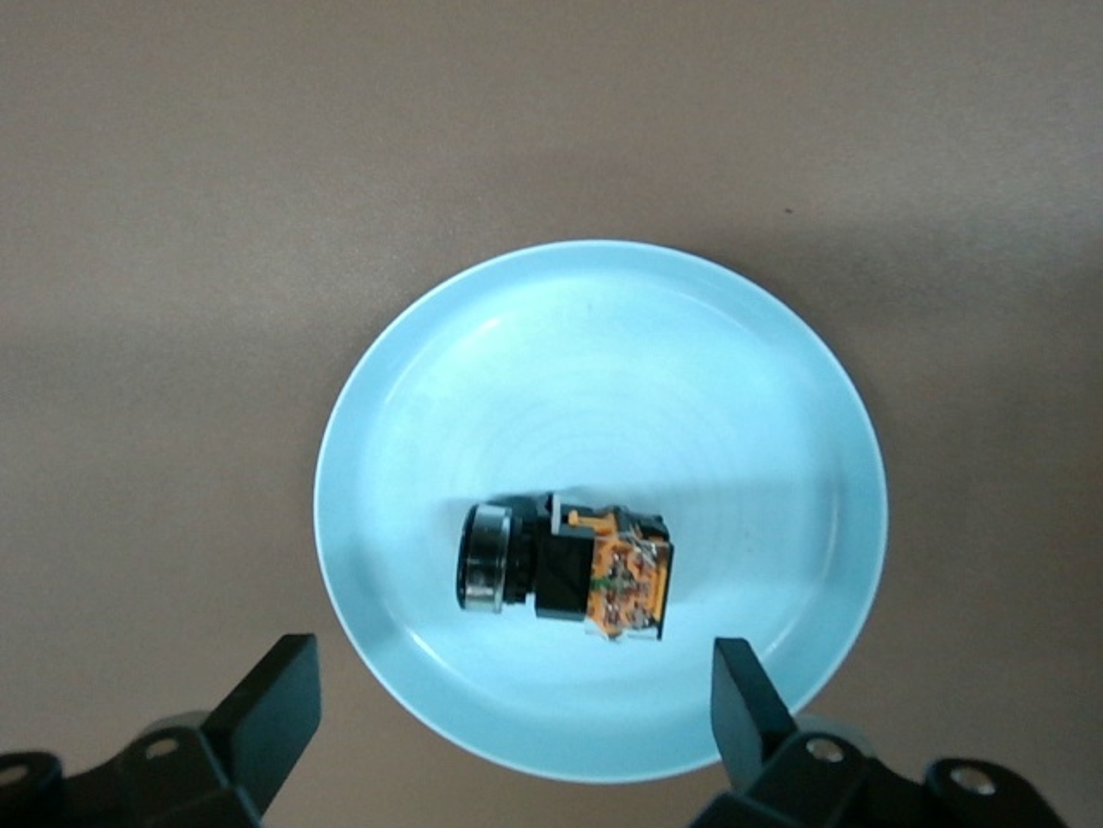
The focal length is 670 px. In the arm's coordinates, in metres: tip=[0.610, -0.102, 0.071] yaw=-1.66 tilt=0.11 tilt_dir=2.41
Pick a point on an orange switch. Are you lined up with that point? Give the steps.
Orange switch: at (566, 573)
Going straight down, the gripper lands at: (533, 593)
Gap right in the image ≈ 0.010 m
Gap up in the image ≈ 0.007 m
Image right, in the arm's axes = (cos(yaw), sin(yaw)) = (cos(-1.66), sin(-1.66)) = (-0.089, -0.996)
Image up, in the arm's axes = (-sin(yaw), cos(yaw)) = (0.996, -0.089)
Move = gap right · image right + gap up · image up = 0.010 · (-0.089, -0.996) + 0.007 · (0.996, -0.089) = (0.006, -0.011) m
Target = tip + move = (0.610, -0.102) + (0.006, -0.011) = (0.616, -0.113) m
Distance to move = √(0.006² + (-0.011)²) = 0.013 m
Lined up (within 0.02 m)? 0.013 < 0.02, so yes
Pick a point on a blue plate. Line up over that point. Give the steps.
Blue plate: at (517, 364)
Going straight down, the gripper lands at: (533, 593)
Gap right in the image ≈ -0.006 m
Gap up in the image ≈ 0.070 m
Image right, in the arm's axes = (cos(yaw), sin(yaw)) = (cos(-1.66), sin(-1.66)) = (-0.089, -0.996)
Image up, in the arm's axes = (-sin(yaw), cos(yaw)) = (0.996, -0.089)
Move = gap right · image right + gap up · image up = -0.006 · (-0.089, -0.996) + 0.070 · (0.996, -0.089) = (0.070, 0.000) m
Target = tip + move = (0.610, -0.102) + (0.070, 0.000) = (0.680, -0.102) m
Distance to move = √(0.070² + 0.000²) = 0.070 m
Lined up before moving (within 0.02 m)? 0.070 ≥ 0.02, so no
